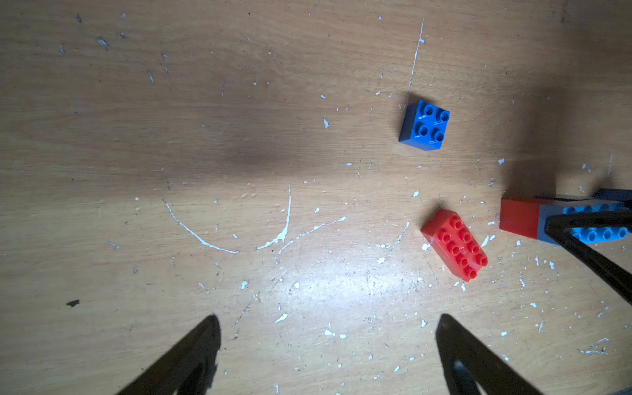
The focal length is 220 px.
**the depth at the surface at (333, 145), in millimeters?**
roughly 198 mm

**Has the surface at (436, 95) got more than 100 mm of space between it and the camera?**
yep

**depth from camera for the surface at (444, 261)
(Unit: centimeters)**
roughly 23.1 cm

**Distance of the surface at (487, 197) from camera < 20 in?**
yep

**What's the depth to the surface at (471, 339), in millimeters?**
roughly 76 mm

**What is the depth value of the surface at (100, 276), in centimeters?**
roughly 17.3 cm

